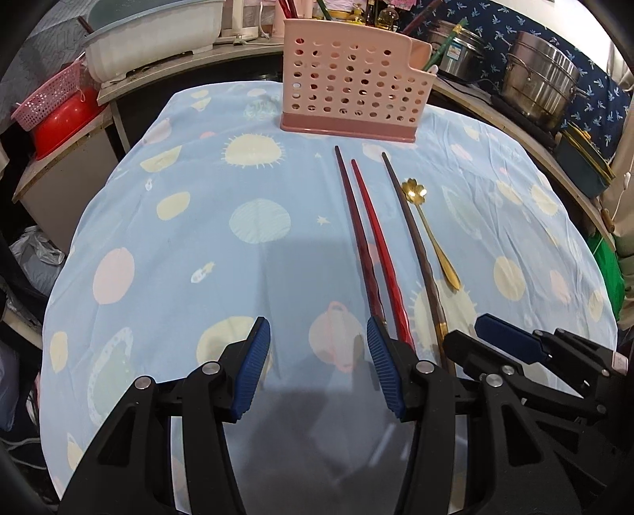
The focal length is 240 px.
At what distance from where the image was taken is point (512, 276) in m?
0.182

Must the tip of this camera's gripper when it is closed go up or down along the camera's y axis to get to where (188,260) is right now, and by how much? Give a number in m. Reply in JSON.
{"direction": "up", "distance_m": 0.032}

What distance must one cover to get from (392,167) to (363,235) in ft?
0.356

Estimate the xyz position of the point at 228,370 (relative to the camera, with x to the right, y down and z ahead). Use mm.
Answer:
(-33, 41, 78)

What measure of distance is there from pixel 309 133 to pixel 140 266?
23.6 centimetres

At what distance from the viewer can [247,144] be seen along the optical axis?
24.3 centimetres

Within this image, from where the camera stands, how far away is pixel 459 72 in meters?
0.646

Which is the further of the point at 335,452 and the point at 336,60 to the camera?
the point at 336,60

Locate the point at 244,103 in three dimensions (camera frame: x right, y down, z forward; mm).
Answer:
(-110, -230, 301)

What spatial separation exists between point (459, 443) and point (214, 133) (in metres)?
0.385

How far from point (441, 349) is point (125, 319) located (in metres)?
0.216

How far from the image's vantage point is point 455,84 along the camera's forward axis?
63.8 cm

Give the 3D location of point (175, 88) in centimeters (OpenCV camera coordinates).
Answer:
(-36.5, -43.2, 43.3)

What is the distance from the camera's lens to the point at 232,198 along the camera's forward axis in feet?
0.645

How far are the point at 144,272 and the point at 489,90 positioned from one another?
1.441 m

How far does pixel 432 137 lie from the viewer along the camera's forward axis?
0.316 metres

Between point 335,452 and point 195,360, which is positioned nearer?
point 335,452

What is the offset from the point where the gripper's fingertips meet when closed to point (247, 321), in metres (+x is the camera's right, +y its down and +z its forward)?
(-0.043, 0.004, 0.012)

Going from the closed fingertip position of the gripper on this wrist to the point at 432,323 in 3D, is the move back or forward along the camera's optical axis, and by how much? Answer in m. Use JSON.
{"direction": "forward", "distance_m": 0.022}

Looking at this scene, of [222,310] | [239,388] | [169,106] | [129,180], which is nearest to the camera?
[239,388]

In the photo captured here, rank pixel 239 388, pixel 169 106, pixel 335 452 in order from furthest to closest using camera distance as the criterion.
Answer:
pixel 169 106 → pixel 335 452 → pixel 239 388

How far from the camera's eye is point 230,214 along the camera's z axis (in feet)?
0.612

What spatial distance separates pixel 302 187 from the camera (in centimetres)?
21.4

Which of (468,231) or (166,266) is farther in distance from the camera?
(468,231)

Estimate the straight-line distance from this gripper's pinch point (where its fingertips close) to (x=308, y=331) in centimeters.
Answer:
1.7

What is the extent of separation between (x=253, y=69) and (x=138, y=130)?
427 millimetres

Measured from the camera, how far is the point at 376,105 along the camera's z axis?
0.823 feet
